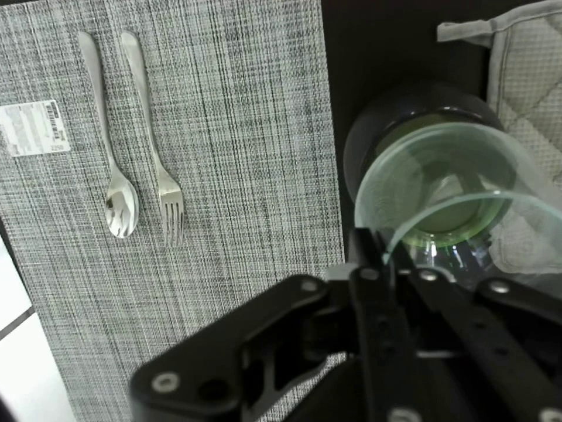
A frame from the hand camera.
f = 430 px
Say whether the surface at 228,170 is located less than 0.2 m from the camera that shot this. no
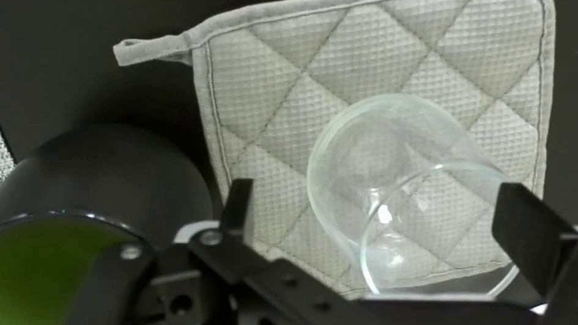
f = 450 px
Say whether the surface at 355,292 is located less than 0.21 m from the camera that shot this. no
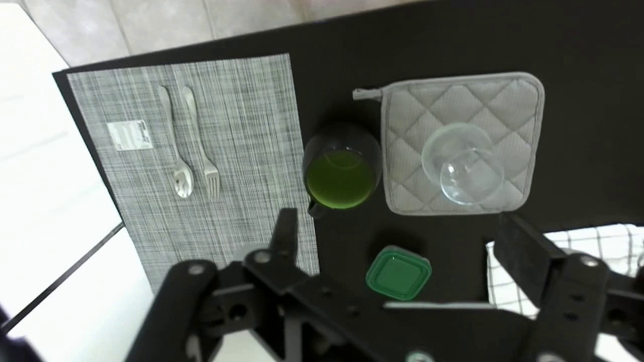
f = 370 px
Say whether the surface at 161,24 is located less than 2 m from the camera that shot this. yes
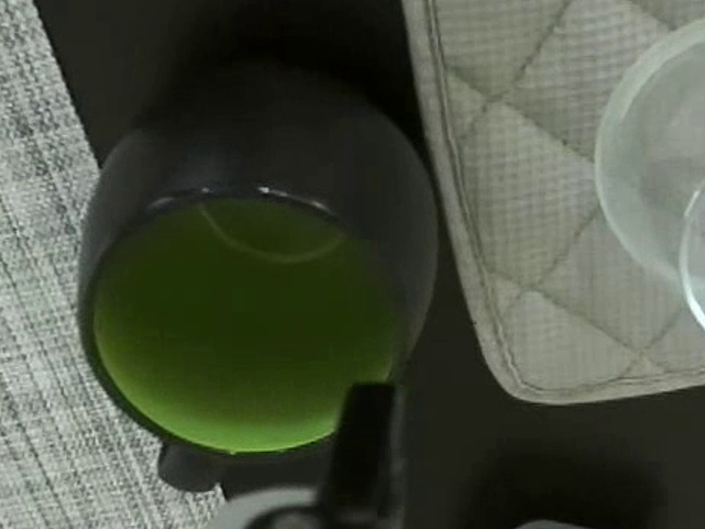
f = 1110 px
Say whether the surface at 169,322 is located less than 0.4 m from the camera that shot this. yes
